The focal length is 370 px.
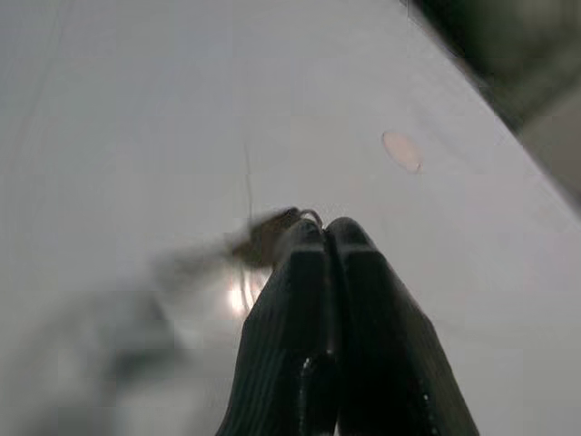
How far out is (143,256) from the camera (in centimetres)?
15.5

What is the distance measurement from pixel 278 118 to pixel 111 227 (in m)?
0.139

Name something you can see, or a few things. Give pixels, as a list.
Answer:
- key ring (271,232)

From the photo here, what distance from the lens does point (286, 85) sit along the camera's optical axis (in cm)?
28.1

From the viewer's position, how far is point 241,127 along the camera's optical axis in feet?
0.750

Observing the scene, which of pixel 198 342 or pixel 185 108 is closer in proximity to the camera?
pixel 198 342

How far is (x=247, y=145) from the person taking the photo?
8.79 inches

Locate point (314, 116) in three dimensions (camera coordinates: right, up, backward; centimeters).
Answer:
(1.8, 7.3, -28.0)

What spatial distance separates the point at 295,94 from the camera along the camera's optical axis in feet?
0.921

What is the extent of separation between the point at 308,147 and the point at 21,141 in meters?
0.162

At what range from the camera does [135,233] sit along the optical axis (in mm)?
158

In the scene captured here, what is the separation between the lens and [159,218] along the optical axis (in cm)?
16.7

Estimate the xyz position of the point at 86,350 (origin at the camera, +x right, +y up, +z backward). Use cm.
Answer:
(-7.1, -4.8, -12.8)

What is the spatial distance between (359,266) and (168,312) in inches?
4.04

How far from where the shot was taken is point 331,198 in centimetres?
24.1

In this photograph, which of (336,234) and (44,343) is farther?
(44,343)

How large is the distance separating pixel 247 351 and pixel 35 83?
17.4cm

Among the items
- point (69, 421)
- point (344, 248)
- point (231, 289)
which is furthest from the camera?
point (231, 289)
